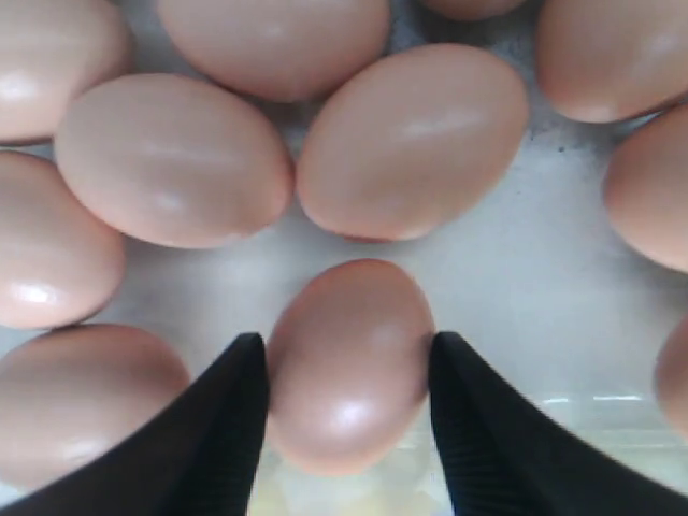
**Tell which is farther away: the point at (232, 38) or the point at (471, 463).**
The more distant is the point at (232, 38).

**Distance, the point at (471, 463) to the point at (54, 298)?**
9.9 centimetres

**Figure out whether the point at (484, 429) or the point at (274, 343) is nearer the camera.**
That's the point at (484, 429).

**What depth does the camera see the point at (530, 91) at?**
It's 14.1 centimetres away.

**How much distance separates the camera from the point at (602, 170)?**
I'd estimate 14.1 centimetres.

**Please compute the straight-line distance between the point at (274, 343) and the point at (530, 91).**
9.2 centimetres

